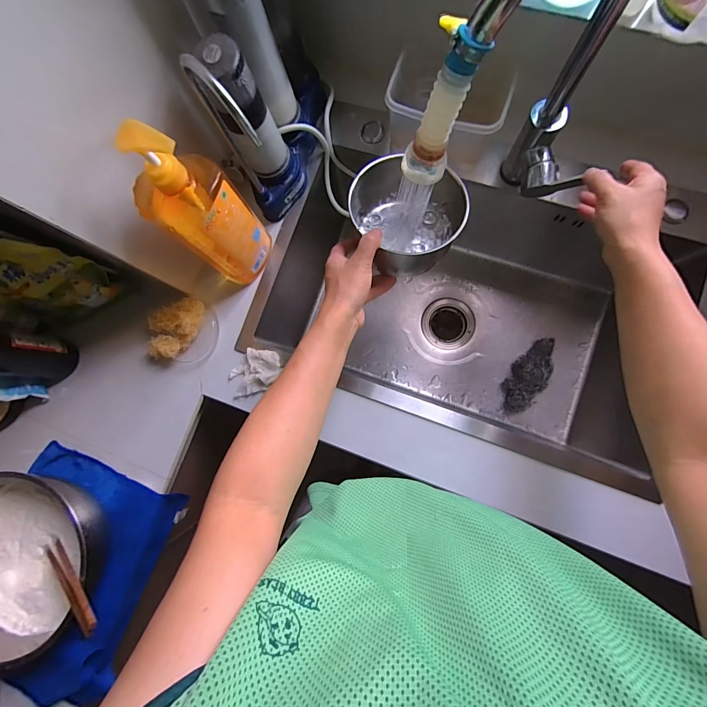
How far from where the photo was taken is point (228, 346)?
1.803 feet

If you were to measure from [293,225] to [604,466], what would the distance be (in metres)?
0.573

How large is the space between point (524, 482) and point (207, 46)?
2.152 ft

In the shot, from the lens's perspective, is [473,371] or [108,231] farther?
[473,371]

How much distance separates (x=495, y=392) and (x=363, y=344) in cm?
28.9

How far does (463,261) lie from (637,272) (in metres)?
0.448

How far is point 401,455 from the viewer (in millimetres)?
522

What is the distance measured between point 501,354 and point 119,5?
0.737 m

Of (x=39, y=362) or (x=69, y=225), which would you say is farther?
(x=39, y=362)

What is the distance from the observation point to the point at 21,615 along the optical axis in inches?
18.97

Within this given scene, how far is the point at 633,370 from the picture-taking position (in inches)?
12.71

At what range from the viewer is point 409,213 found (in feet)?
1.482

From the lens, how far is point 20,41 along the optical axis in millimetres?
272

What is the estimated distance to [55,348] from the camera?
0.530 meters

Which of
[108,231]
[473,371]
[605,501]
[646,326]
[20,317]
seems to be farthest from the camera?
[473,371]

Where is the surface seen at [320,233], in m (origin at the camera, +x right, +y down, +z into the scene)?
(-0.060, -0.219, 0.632)

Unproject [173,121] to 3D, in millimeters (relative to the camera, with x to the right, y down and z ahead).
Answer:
(-228, -295, 439)

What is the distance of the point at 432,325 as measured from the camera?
75.0cm

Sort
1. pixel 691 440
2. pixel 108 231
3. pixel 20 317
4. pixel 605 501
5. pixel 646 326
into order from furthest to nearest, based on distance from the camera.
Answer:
pixel 20 317 → pixel 605 501 → pixel 108 231 → pixel 646 326 → pixel 691 440

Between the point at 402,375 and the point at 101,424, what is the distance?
0.541m

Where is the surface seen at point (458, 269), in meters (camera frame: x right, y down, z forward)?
(0.231, -0.184, 0.760)

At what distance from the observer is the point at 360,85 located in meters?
0.593

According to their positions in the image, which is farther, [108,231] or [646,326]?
[108,231]
